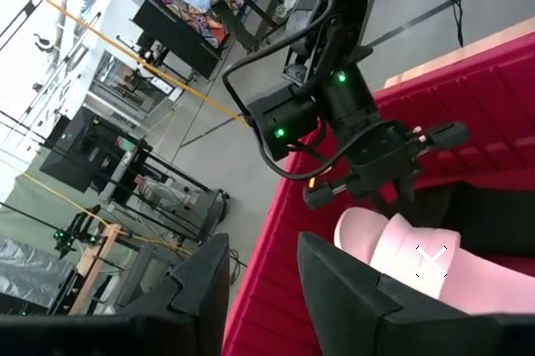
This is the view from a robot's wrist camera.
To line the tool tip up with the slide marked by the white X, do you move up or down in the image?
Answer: down
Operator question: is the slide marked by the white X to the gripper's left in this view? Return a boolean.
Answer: false
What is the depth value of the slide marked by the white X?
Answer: 37.7 cm
